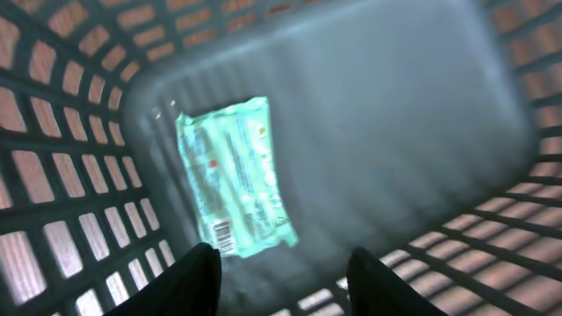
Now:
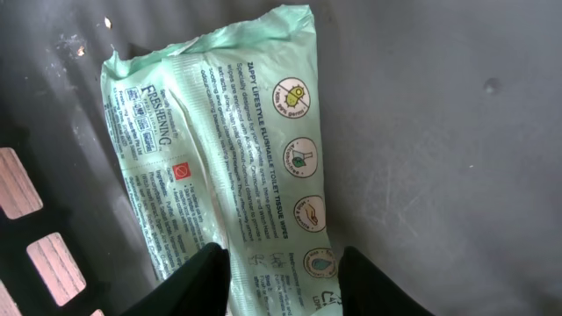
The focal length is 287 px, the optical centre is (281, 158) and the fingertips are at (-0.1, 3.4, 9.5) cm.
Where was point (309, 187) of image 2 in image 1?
[268, 167]
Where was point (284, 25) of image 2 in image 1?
[256, 104]
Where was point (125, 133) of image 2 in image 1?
[189, 148]
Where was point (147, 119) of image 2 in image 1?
[200, 141]
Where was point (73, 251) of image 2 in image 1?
[153, 208]
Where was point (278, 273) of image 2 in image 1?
[256, 210]
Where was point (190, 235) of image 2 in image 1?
[216, 194]
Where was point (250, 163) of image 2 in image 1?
[244, 159]
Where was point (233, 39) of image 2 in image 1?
[235, 110]
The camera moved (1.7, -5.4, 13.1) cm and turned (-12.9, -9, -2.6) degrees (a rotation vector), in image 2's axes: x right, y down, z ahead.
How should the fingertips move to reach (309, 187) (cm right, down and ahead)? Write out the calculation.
Match in image 1: (268, 167)
Lens distortion: small
Corrected for the turn = (268, 167) rotated by (12.9, 9, 2.6) degrees = (315, 102)
Disparity in y = 102 - 187 = -85 px
Pixels from centre = 102 - 158 = -56 px
Depth = (focal length * move down - pixels from centre * move ahead) / disparity = (287 * (-5.4) - (-56) * 13.1) / (-85) = (-1549.8 - (-733.6)) / (-85) = -816.2 / (-85) = 9.6 cm
Right of the camera = (x - centre x) * depth / focal length = (309 - 281) * 9.6 / 287 = 0.9 cm
Down from the camera = (y - centre y) * depth / focal length = (187 - 158) * 9.6 / 287 = 1.0 cm
Offset = (right, down, depth) - fingertips = (0.9, 1.0, 9.6) - (-0.1, 3.4, 9.5) = (1.0, -2.4, 0.1) cm
Between the fingers? no
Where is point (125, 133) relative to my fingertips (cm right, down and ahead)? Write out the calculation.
Match in image 1: (189, 148)
Lens distortion: small
Corrected for the turn = (189, 148) rotated by (12.9, 9, 2.6) degrees = (237, 80)
Disparity in x = 237 - 125 = 112 px
Pixels from centre = 237 - 281 = -44 px
Depth = (focal length * move right - pixels from centre * move ahead) / disparity = (287 * 1.7 - (-44) * 13.1) / 112 = (487.9 - (-576.4)) / 112 = 1064.3 / 112 = 9.5 cm
Right of the camera = (x - centre x) * depth / focal length = (125 - 281) * 9.5 / 287 = -5.2 cm
Down from the camera = (y - centre y) * depth / focal length = (133 - 158) * 9.5 / 287 = -0.8 cm
Offset = (right, down, depth) - fingertips = (-5.2, -0.8, 9.5) - (-0.1, 3.4, 9.5) = (-5.1, -4.2, 0.0) cm
Between the fingers? no
